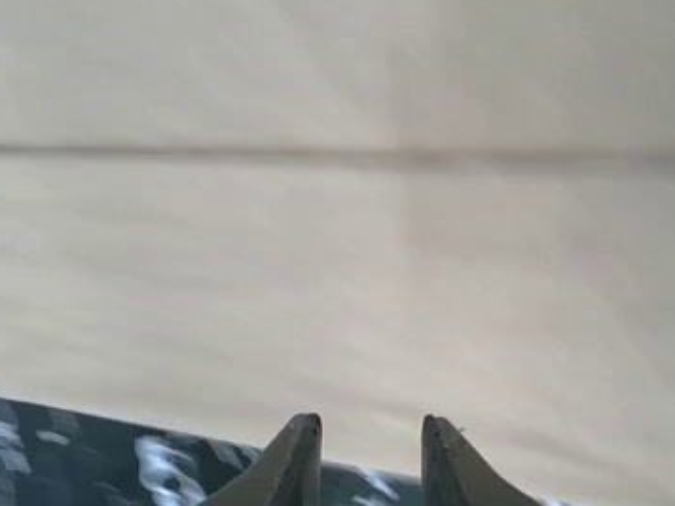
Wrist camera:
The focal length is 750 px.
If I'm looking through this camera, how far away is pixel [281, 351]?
26.2 cm

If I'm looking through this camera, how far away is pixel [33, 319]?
30.6 cm

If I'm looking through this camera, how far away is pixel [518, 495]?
9.7 cm

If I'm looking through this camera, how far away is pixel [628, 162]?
20.0 cm

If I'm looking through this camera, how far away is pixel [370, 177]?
23.1 cm

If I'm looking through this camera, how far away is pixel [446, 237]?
22.6 cm

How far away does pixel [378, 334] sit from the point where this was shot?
24.5 cm

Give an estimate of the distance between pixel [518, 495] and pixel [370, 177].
14.6 cm

